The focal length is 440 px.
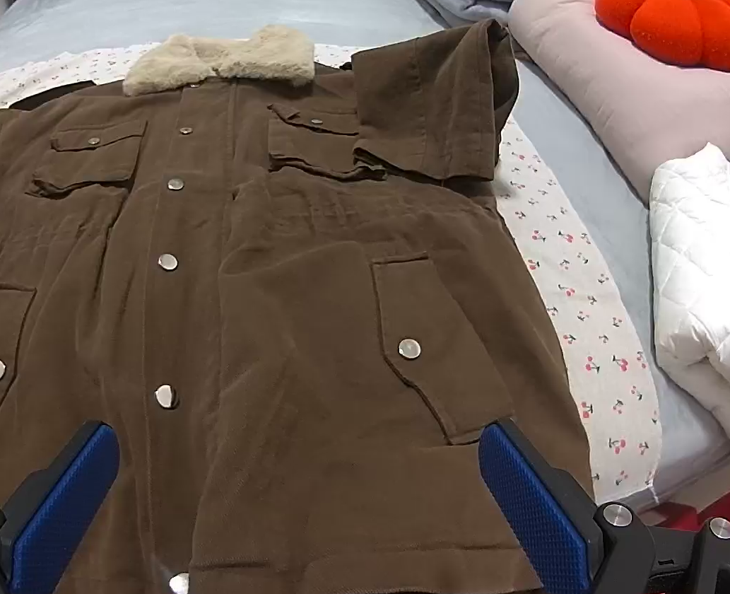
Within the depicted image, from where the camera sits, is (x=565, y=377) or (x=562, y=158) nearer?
(x=565, y=377)

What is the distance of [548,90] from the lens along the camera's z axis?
0.677 metres

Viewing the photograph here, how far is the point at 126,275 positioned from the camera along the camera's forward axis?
0.907ft

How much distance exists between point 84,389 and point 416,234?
26.7 cm

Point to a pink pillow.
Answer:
(722, 105)

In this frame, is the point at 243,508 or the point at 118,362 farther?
the point at 118,362

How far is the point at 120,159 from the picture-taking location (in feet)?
1.220

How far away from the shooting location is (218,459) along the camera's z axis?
186 millimetres

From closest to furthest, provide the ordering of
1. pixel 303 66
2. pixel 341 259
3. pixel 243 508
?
pixel 243 508
pixel 341 259
pixel 303 66

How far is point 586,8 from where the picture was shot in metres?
0.600

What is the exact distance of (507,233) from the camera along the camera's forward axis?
0.367 metres

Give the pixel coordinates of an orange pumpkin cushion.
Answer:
(678, 14)

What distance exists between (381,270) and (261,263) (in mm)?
86

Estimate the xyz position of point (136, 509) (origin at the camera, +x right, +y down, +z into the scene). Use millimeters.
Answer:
(-121, 118, 195)

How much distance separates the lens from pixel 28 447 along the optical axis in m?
0.197

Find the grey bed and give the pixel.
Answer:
(191,0)

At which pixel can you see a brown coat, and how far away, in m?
(261, 297), 0.273 m

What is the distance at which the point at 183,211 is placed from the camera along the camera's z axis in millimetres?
333

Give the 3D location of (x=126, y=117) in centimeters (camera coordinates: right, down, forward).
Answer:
(-27.3, -21.5, 42.7)

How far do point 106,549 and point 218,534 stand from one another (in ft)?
0.270

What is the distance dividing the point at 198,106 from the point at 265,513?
1.475 feet
